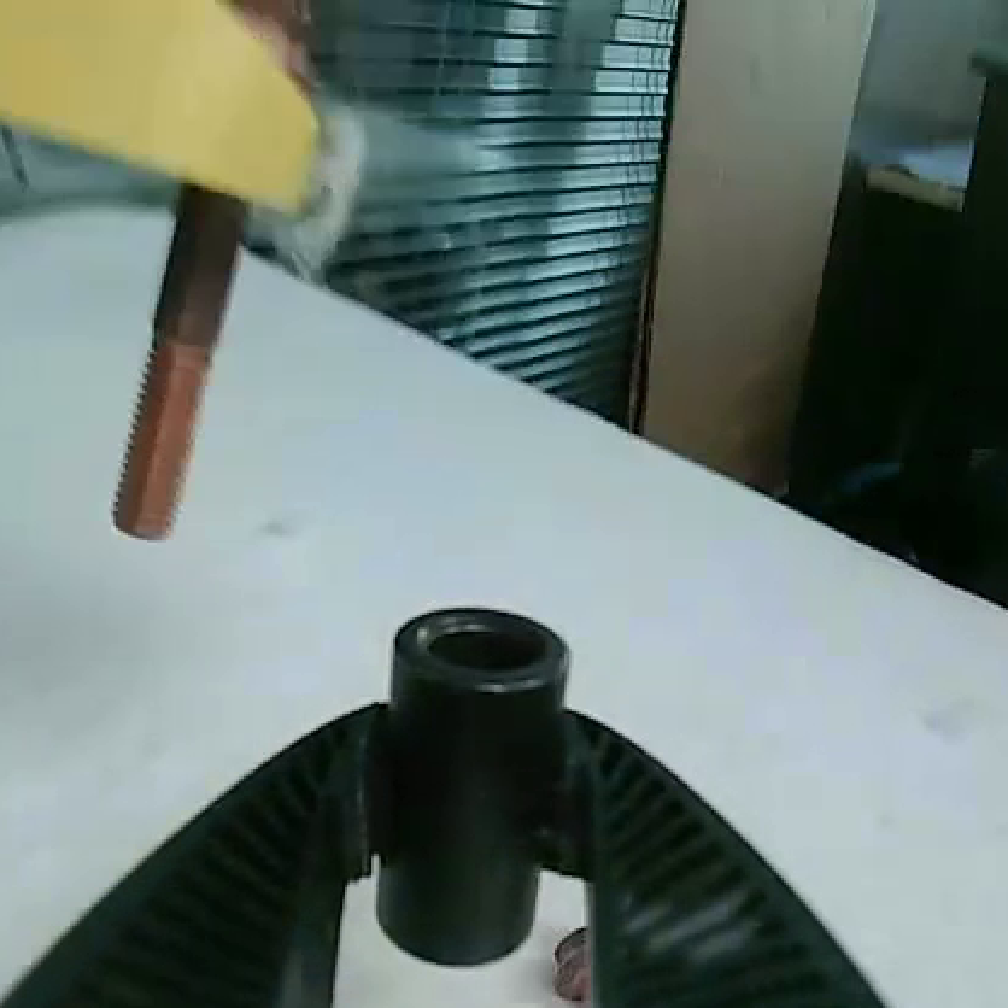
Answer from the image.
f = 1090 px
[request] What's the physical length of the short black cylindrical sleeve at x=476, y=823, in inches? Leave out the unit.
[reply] 1.7
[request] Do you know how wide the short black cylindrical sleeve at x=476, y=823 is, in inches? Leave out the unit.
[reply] 0.8
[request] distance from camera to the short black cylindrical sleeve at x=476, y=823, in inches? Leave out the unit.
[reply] 4.8
